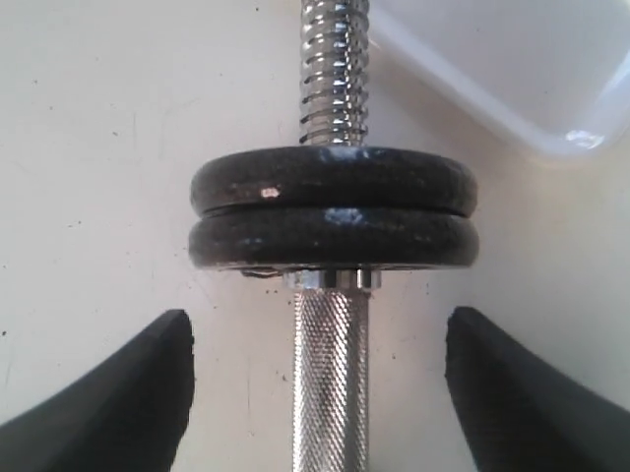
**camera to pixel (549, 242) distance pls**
About 21.9cm

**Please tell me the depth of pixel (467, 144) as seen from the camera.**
About 22.6cm

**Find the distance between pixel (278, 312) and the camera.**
About 20.9cm

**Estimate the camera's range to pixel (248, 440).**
About 19.9cm

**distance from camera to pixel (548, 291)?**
About 21.6cm

